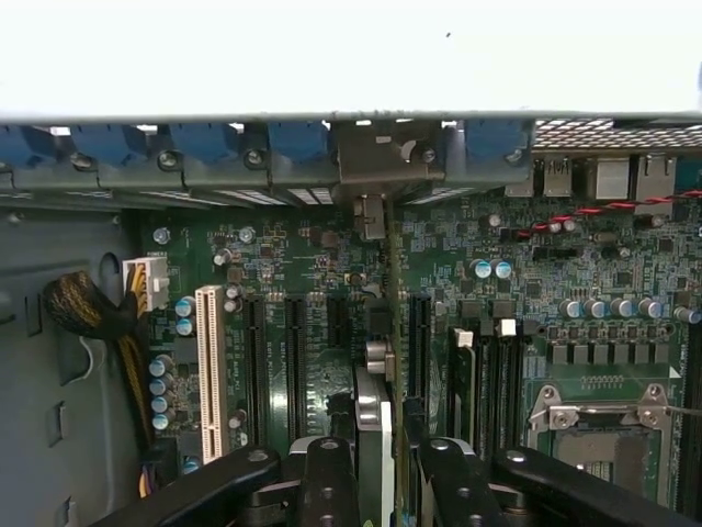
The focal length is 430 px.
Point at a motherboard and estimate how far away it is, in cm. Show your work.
Location: (576, 307)
Opposite edges: (150, 322), (687, 353)
Span in pixels = sqrt((687 - 150)^2 + (353 - 322)^2) = 538 px
True span ≈ 27.4 cm
Distance from the camera = focal length * true span / span in pixels = 430 * 27.4 / 538 = 21.9 cm
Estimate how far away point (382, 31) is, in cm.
6.0
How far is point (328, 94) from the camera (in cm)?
6.0
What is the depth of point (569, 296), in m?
0.217
